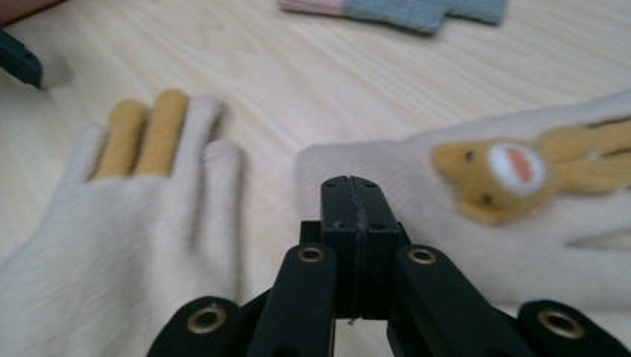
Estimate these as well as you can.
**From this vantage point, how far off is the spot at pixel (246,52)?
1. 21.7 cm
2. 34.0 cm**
1

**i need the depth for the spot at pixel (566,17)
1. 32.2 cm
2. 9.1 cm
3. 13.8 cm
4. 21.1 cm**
4

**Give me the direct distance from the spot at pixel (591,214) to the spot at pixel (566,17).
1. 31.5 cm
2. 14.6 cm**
2

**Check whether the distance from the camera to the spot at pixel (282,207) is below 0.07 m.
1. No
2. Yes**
1

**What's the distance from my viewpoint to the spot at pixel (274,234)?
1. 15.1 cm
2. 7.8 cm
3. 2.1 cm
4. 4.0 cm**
1

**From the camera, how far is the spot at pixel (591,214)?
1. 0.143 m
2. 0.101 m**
1

